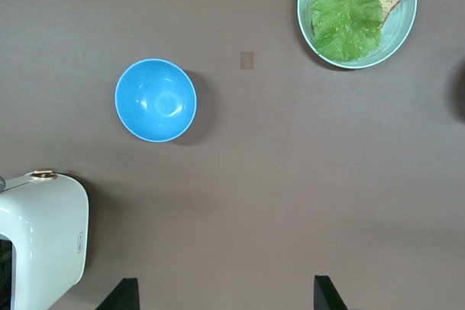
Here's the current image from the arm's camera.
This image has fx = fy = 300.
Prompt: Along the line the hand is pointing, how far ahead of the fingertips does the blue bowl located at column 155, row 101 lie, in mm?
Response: About 376 mm along the axis.

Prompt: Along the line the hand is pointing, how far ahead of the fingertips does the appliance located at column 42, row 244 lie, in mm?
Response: About 273 mm along the axis.

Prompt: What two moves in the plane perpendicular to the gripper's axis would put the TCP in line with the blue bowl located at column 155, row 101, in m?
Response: The sideways and vertical offset from the gripper's axis to the blue bowl located at column 155, row 101 is 0.153 m to the left and 0.153 m up.

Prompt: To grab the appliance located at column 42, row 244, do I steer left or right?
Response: Left, that's it.

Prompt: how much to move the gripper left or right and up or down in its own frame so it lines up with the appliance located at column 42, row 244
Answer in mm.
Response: The gripper should go 299 mm to the left and 74 mm down.

